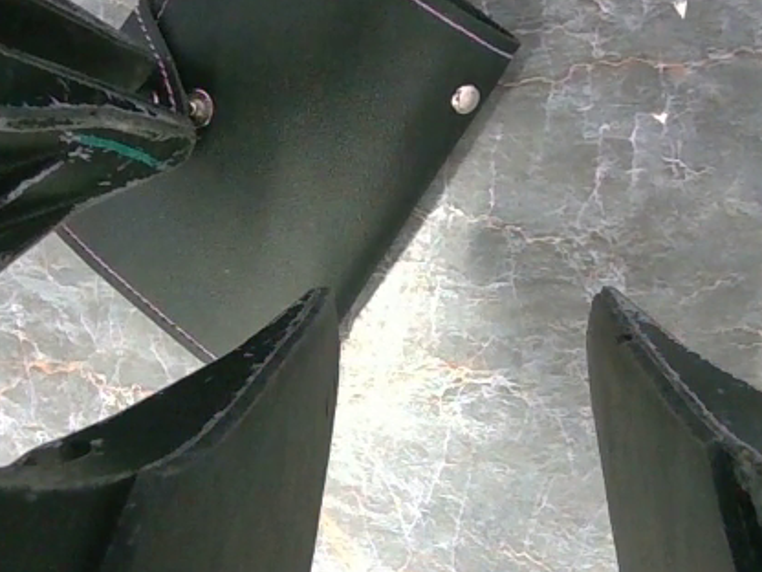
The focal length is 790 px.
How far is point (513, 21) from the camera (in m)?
0.182
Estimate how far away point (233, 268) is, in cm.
18.8
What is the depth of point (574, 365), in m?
0.188
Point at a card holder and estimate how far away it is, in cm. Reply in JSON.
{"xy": [347, 63], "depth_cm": 17.5}
